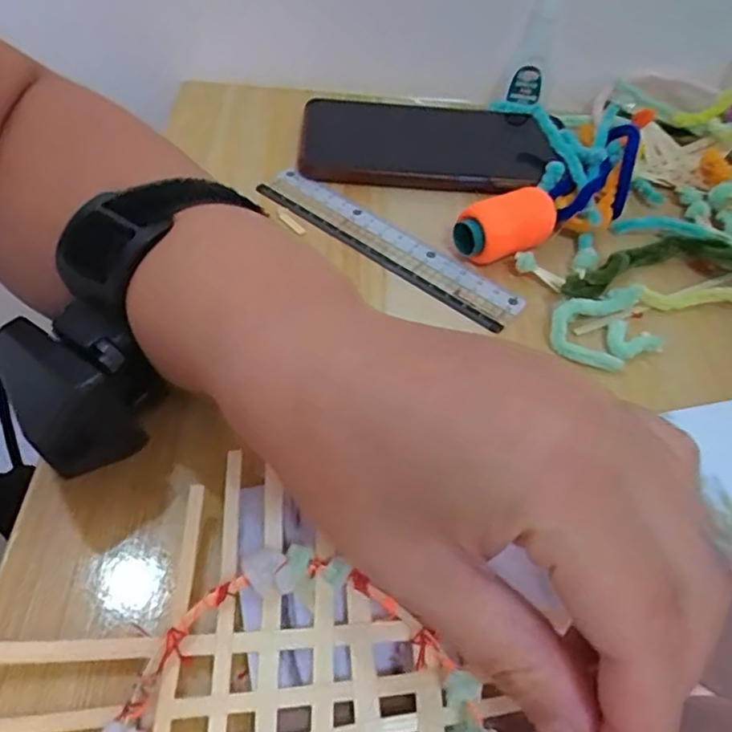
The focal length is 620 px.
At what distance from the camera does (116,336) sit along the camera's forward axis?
0.208 m

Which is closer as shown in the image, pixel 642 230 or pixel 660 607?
pixel 660 607

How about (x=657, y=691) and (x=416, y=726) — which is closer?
(x=657, y=691)

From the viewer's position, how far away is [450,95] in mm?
424

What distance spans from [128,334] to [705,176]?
34.7 cm

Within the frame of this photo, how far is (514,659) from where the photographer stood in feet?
0.454

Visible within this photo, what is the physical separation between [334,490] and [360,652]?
72mm

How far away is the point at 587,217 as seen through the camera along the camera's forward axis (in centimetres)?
33.2

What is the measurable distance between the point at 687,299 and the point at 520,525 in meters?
0.245

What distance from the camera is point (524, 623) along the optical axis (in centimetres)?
14.1

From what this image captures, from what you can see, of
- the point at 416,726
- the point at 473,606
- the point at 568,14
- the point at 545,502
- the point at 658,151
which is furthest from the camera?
the point at 658,151

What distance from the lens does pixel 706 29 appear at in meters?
0.357

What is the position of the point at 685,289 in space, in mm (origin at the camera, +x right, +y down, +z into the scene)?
(164, -39, 318)

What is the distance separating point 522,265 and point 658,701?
22.8 centimetres

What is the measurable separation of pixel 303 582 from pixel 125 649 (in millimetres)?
56

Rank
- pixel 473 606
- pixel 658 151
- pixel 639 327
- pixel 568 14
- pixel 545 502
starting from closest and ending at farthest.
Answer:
1. pixel 545 502
2. pixel 473 606
3. pixel 639 327
4. pixel 568 14
5. pixel 658 151

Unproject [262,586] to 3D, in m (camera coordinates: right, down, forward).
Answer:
(-0.032, 0.068, 0.190)

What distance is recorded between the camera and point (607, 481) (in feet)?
0.394

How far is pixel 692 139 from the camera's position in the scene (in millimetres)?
399

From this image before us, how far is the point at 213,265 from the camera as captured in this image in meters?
0.184

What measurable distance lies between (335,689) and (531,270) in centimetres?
21.7

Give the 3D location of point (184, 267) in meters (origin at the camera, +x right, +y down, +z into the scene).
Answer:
(-0.055, -0.030, 0.189)

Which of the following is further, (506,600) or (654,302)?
(654,302)
